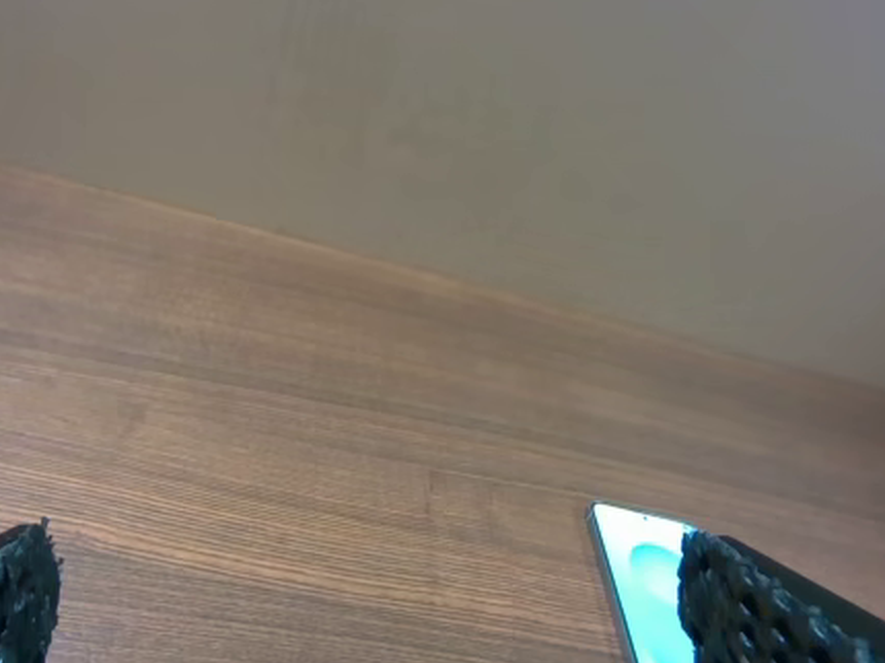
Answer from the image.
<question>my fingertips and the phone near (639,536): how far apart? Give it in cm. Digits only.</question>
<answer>33.3</answer>
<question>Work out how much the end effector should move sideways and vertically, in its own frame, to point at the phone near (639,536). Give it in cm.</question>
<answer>right 14.7, down 20.2</answer>
